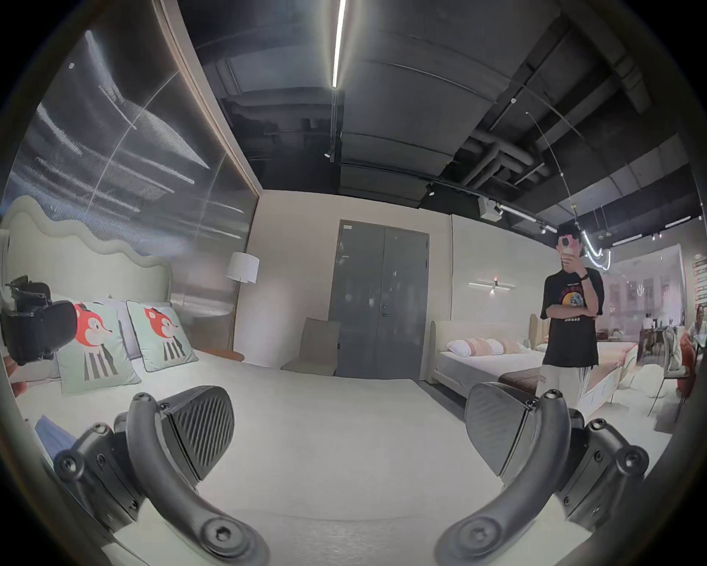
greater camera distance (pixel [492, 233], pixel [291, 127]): Pixel [492, 233].
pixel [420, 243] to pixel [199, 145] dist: 3.18 m.
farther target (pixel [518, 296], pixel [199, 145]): Pixel [518, 296].
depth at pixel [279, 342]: 2.75 m.
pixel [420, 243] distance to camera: 3.16 m.
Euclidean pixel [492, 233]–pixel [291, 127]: 4.02 m.
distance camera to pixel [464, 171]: 3.07 m.
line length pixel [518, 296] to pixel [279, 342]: 4.26 m.
